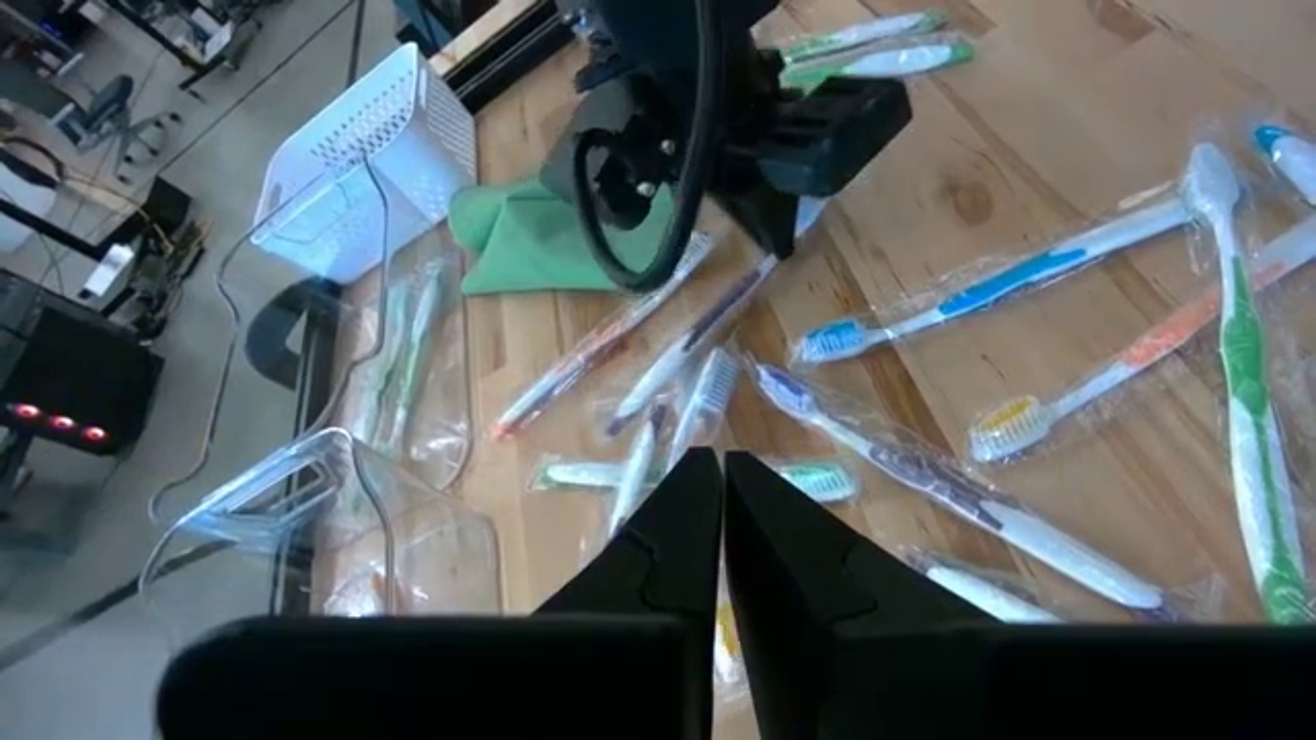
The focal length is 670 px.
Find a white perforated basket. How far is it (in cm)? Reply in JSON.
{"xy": [332, 218], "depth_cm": 54.7}
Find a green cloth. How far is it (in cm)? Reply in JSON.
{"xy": [515, 225], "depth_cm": 45.5}
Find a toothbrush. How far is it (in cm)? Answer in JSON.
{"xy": [1267, 521], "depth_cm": 20.6}
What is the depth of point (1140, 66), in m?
0.30
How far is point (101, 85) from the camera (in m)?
4.71
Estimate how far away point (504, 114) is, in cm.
62.2
